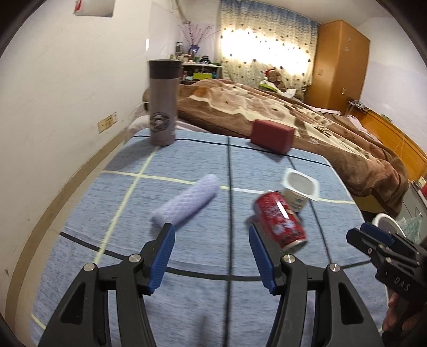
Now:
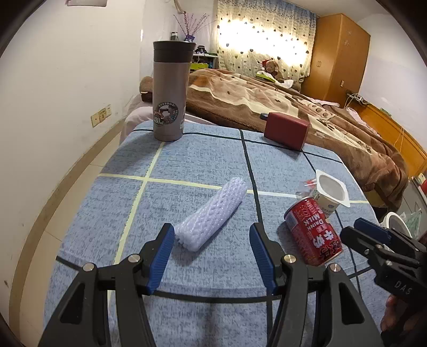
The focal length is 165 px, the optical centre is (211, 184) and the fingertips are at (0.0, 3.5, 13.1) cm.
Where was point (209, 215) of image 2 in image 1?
[181, 202]
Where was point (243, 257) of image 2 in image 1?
[209, 239]
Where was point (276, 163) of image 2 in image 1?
[256, 165]
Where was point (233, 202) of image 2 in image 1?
[205, 194]
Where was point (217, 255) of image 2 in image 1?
[187, 235]
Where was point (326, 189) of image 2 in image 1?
[295, 185]
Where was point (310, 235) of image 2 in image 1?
[270, 222]
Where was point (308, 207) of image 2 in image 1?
[270, 199]
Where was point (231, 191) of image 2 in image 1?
[203, 185]
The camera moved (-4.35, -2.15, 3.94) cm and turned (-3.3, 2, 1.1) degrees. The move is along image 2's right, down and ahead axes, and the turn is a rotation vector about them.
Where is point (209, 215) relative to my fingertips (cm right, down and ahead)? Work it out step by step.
Same point in image 1: (181, 202)
Lens distortion: small
Without the rotation = (181, 202) rotated by (3.3, -2, -1.1) degrees = (175, 193)
Disparity in x = 175 - 209 = -34 px
Pixels from centre = 175 - 211 = -36 px
Depth = (focal length * move right - pixels from centre * move ahead) / disparity = (165 * (-4.35) - (-36) * 3.94) / (-34) = (-717.75 - (-141.84)) / (-34) = -575.91 / (-34) = 16.9 cm
Right of the camera = (x - centre x) * depth / focal length = (209 - 211) * 16.9 / 165 = -0.2 cm
Down from the camera = (y - centre y) * depth / focal length = (215 - 184) * 16.9 / 165 = 3.2 cm
Offset = (right, down, depth) - fingertips = (-0.2, 3.2, 16.9) - (0.0, 3.5, 13.1) = (-0.2, -0.3, 3.8) cm
Between the fingers? no
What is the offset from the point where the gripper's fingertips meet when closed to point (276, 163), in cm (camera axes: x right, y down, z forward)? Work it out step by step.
Same point in image 1: (256, 165)
Lens distortion: too large to triangulate
Depth by eye: about 30.4 cm
Right of the camera: about 12.7 cm
Down from the camera: about -4.1 cm
Offset = (right, down, depth) - fingertips = (12.7, -4.1, 30.4) - (0.0, 3.5, 13.1) = (12.7, -7.6, 17.3) cm
Between the fingers? no
